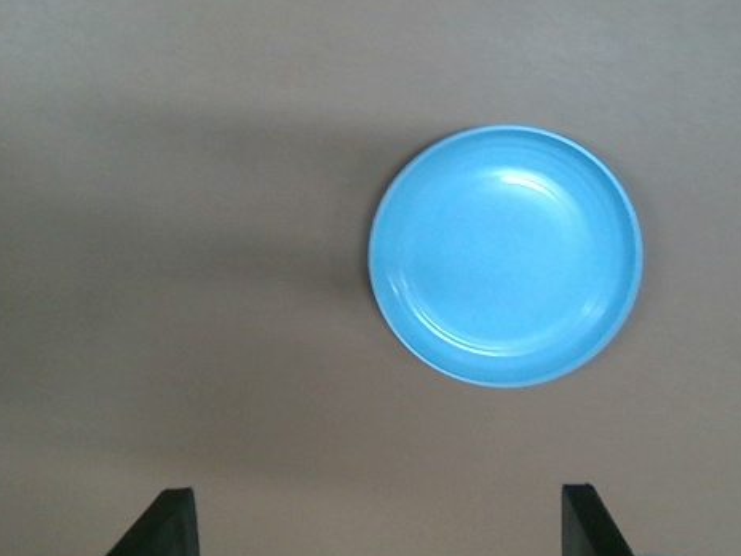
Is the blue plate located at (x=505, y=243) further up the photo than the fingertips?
Yes.
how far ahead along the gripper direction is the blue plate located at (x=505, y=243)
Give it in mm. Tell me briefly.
309 mm in the pointing direction.
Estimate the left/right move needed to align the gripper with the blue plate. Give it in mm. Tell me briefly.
Close to 76 mm to the right.
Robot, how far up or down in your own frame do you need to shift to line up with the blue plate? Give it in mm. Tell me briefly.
About 44 mm up.
